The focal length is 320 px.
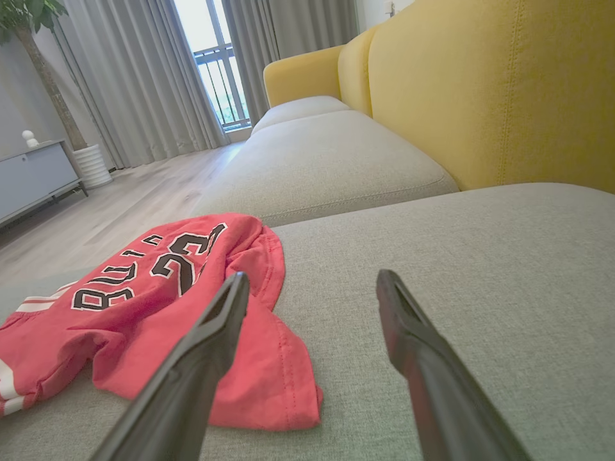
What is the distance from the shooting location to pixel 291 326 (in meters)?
0.234

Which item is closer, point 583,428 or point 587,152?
point 583,428

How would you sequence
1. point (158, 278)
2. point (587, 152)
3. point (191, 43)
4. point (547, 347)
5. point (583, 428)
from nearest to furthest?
point (583, 428), point (547, 347), point (158, 278), point (587, 152), point (191, 43)

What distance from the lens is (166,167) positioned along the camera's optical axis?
3.181 metres

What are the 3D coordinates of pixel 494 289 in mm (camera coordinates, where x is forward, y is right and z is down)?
(234, 141, 44)

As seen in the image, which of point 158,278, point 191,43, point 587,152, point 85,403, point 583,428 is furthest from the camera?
point 191,43

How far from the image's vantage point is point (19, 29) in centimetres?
252.1

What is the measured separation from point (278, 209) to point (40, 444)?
0.473m

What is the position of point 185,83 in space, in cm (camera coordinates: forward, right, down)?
(339.8, -127.4, -153.0)

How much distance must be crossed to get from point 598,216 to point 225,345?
1.281 ft

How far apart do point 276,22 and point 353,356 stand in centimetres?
365.4

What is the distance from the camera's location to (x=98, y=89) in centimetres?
338.0

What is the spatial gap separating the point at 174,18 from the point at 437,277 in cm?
385.2

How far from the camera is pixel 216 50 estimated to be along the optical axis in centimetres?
341.7

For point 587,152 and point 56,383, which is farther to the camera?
point 587,152

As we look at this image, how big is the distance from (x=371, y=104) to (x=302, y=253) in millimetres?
1398

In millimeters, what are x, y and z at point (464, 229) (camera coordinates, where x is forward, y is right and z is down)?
(326, 162, -1)

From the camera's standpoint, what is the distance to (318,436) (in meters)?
0.160

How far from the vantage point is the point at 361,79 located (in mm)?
1558

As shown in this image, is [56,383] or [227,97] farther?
[227,97]

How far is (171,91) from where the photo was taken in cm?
344.6

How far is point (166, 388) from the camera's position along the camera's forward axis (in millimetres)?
67

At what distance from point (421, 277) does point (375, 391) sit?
0.115m
